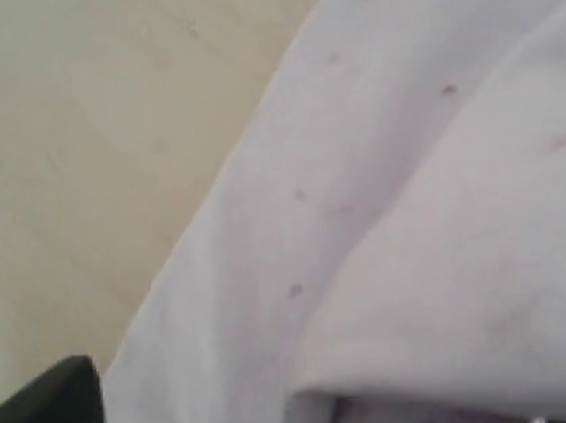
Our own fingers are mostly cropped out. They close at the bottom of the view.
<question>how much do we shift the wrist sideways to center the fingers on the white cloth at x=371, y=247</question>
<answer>Maybe 1.3cm to the right.</answer>
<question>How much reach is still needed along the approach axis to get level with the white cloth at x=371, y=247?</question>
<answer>Looks like 6.7cm.</answer>
